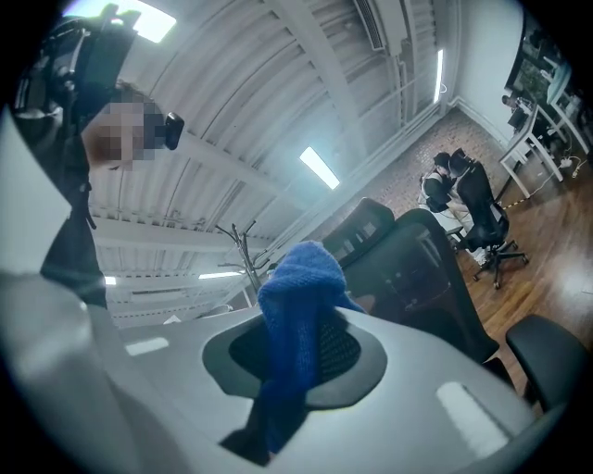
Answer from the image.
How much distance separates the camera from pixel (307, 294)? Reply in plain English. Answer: 8.4cm, roughly.
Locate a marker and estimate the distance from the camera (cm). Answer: There isn't a marker in this view.
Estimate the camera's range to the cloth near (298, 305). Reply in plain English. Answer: I'd say 8.4cm.
